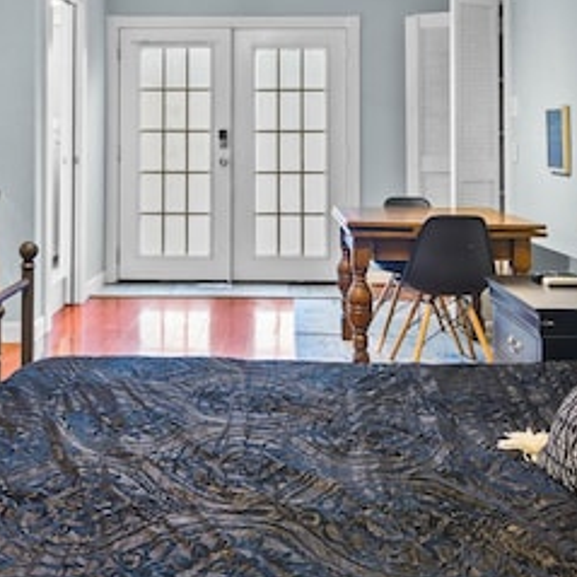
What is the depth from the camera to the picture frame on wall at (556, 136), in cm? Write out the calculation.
Edge pixels: (557, 106), (559, 176)
True span across the line of sight ≈ 35.1 cm
Span in pixels = √((559 - 557)² + (176 - 106)²) = 70 px
Focal length ≈ 790 px
Depth = focal length · true span / span in pixels = 790 · 35.1 / 70 = 396.1 cm
